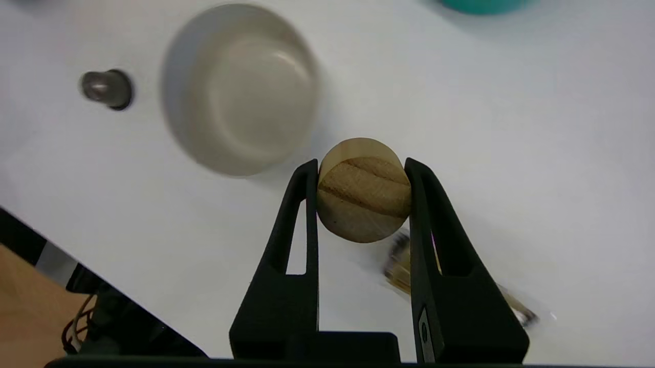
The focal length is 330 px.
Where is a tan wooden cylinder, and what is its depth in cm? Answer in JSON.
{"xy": [363, 190], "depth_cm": 11.6}
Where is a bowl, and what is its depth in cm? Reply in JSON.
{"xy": [240, 87], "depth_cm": 27.6}
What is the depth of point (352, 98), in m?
0.274
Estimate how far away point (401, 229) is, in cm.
26.5
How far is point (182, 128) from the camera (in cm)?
24.7
